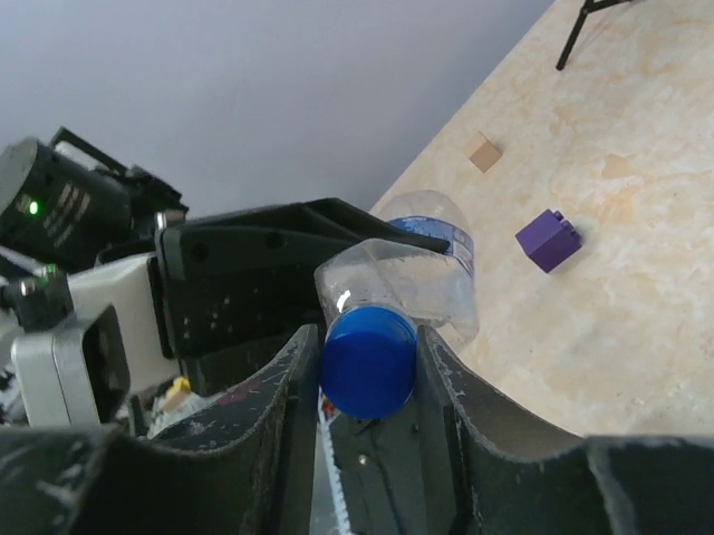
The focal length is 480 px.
Depth-wise, of the spot at pixel (643, 372) and the spot at pixel (556, 163), the nearer is the spot at pixel (643, 372).
Between the spot at pixel (238, 298) and the spot at pixel (172, 67), the one closer to the camera is the spot at pixel (238, 298).
Seen from the camera, the spot at pixel (127, 330) lies at a depth of 20.8 cm.
A string stretched from the spot at pixel (238, 298) to the spot at pixel (172, 67) would measure 54.1 cm.
From the lens, the spot at pixel (34, 415) is about 17.3 cm away.
The distance between the lens and the spot at pixel (633, 371) is 31.9 cm.
The segment joining the spot at pixel (643, 372) and the spot at pixel (633, 371) has a length of 0.7 cm.
